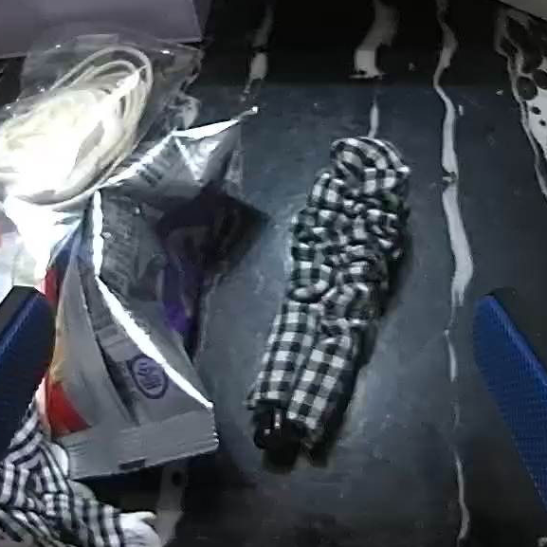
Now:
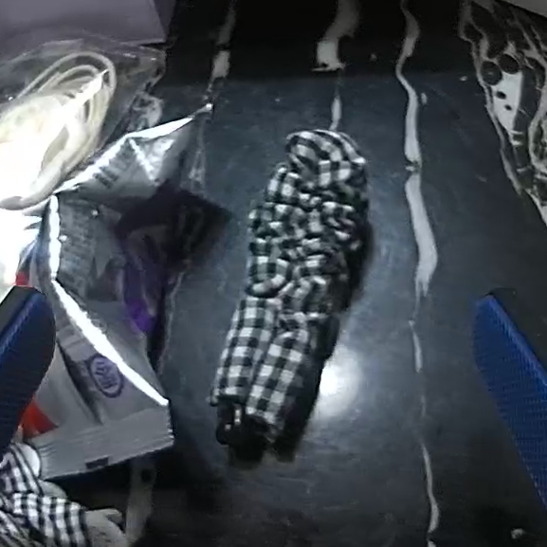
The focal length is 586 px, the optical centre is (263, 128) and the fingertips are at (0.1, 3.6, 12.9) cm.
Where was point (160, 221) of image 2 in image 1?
[201, 222]
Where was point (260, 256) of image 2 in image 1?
[302, 261]
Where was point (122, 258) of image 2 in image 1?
[163, 257]
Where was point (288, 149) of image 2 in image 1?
[333, 155]
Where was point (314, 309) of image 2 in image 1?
[356, 316]
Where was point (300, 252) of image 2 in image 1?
[343, 258]
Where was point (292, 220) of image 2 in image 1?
[336, 226]
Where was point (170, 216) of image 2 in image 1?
[209, 217]
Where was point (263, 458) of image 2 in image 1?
[296, 462]
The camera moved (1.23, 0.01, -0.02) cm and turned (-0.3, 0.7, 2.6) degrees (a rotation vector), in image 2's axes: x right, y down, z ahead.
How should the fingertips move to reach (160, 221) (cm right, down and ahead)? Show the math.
Match in image 1: (201, 222)
Lens distortion: small
With the camera's turn undone = (201, 222) rotated by (0.3, -0.7, -2.6) degrees = (198, 222)
Shift in x = 198 − 160 = 38 px
Pixels from centre = 198 − 263 = -65 px
Depth = (focal length × move right − pixels from centre × move ahead) ÷ shift = (586 × 1.23 − (-65) × (-0.02)) ÷ 38 = (720.78 − 1.3) ÷ 38 = 719.48 ÷ 38 = 18.9 cm
Right of the camera = (x − centre x) × depth ÷ focal length = (160 − 263) × 18.9 ÷ 586 = -3.3 cm
Down from the camera = (y − centre y) × depth ÷ focal length = (221 − 128) × 18.9 ÷ 586 = 3.0 cm
From the fingertips = (right, down, depth) − fingertips = (-3.3, 3.0, 18.9) − (0.1, 3.6, 12.9) = (-3.4, -0.6, 6.0) cm
Would the fingertips close on that exact spot? no
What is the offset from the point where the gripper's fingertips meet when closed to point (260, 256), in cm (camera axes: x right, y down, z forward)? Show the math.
Match in image 1: (302, 261)
Lens distortion: small
With the camera's turn undone = (302, 261) rotated by (0.3, -0.7, -2.6) degrees = (301, 256)
Shift in x = 301 − 260 = 41 px
Pixels from centre = 301 − 263 = 38 px
Depth = (focal length × move right − pixels from centre × move ahead) ÷ shift = (586 × 1.23 − 38 × (-0.02)) ÷ 41 = (720.78 − (-0.76)) ÷ 41 = 721.54 ÷ 41 = 17.6 cm
Right of the camera = (x − centre x) × depth ÷ focal length = (260 − 263) × 17.6 ÷ 586 = -0.1 cm
Down from the camera = (y − centre y) × depth ÷ focal length = (256 − 128) × 17.6 ÷ 586 = 3.8 cm
From the fingertips = (right, down, depth) − fingertips = (-0.1, 3.8, 17.6) − (0.1, 3.6, 12.9) = (-0.2, 0.2, 4.7) cm
Would the fingertips close on that exact spot? no
